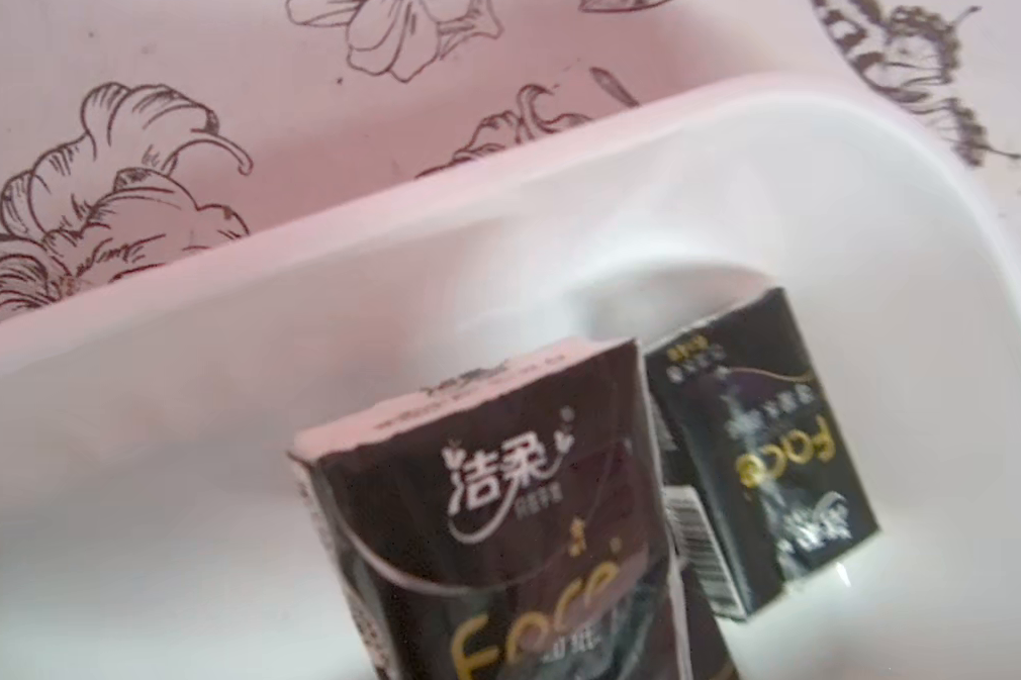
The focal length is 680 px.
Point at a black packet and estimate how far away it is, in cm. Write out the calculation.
Pixel: (767, 504)
Edge pixels: (692, 324), (797, 579)
Size in pixels = sqrt((797 - 692)^2 + (579 - 324)^2) = 276 px
Physical size ≈ 6.1 cm
Distance = focal length * physical size / size in pixels = 680 * 6.1 / 276 = 15.0 cm
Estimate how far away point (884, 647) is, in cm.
17.7
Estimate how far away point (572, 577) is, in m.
0.089
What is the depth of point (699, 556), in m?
0.160
